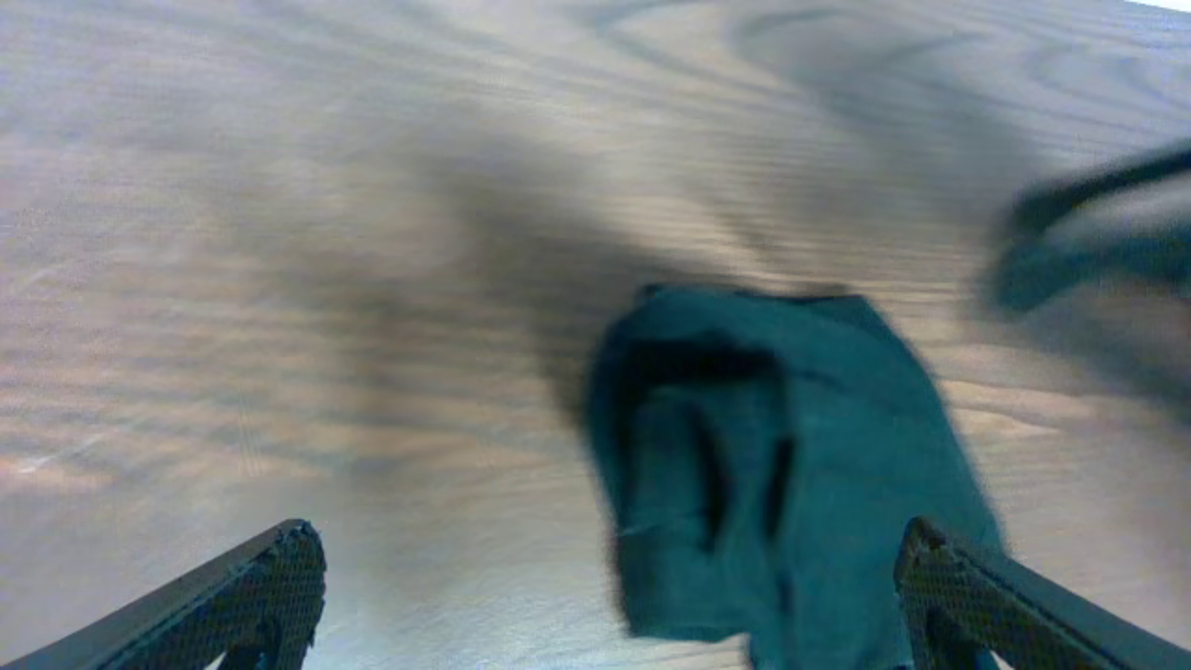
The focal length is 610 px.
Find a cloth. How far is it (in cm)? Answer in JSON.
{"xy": [775, 445], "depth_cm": 24.8}
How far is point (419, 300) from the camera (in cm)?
26.5
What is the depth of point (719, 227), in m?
0.32
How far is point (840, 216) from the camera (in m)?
0.34
